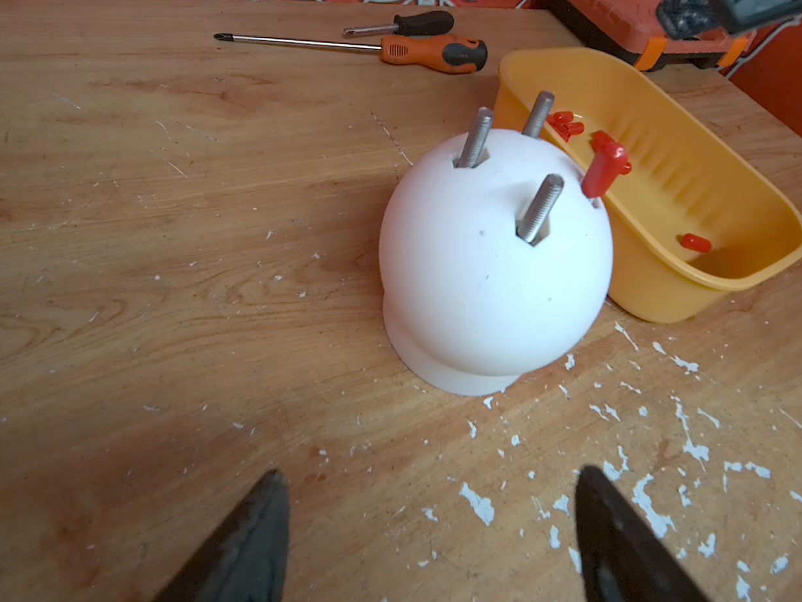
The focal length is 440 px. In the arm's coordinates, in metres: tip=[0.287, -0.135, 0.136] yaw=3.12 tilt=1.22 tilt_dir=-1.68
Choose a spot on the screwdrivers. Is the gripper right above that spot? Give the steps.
Screwdrivers: at (434, 50)
Spot straight below the gripper: (364, 577)
Error right in the picture ≈ 0.025 m
Error up in the picture ≈ 0.394 m
Picture right, in the arm's axes = (cos(yaw), sin(yaw)) = (cos(3.12), sin(3.12)) = (-1.000, 0.022)
Picture up, in the arm's axes = (-sin(yaw), cos(yaw)) = (-0.022, -1.000)
Move = error right × picture right + error up × picture up = 0.025 × (-1.000, 0.022) + 0.394 × (-0.022, -1.000) = (-0.034, -0.393) m
Goal = tip + move = (0.287, -0.135) + (-0.034, -0.393) = (0.253, -0.528) m
Length of the move = √((-0.034)² + (-0.393)²) = 0.394 m
Lined up (within 0.02 m)? 0.394 ≥ 0.02, so no
